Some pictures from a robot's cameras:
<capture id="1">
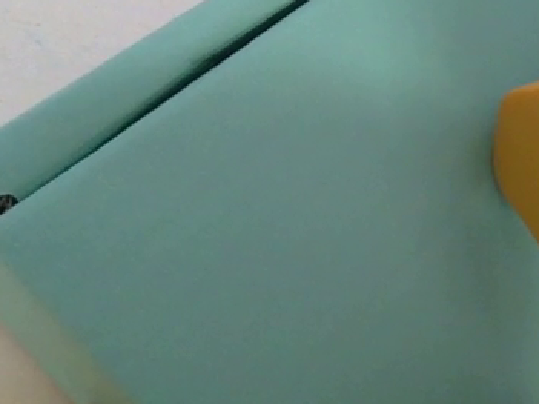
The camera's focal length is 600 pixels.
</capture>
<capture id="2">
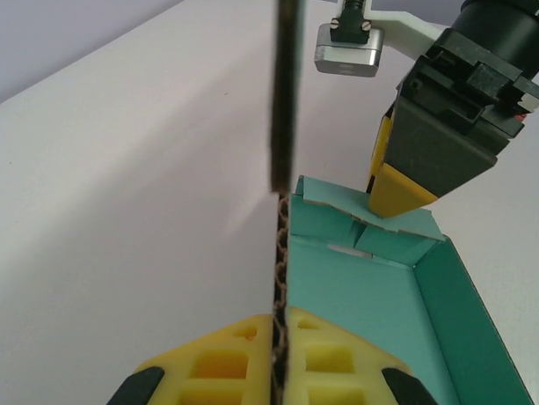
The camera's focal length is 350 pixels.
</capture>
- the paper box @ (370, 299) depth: 0.245 m.
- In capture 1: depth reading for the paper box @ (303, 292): 0.081 m.
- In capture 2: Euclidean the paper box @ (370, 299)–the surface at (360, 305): 0.009 m.
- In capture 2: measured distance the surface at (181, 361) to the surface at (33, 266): 0.259 m.
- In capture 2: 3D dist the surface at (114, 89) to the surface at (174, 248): 0.257 m.
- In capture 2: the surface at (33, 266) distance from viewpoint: 0.265 m.
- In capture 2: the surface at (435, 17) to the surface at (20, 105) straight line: 0.631 m.
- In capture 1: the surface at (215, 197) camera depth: 0.079 m.
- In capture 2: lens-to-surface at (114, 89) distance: 0.423 m.
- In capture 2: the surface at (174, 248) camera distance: 0.275 m.
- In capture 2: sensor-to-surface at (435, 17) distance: 0.578 m.
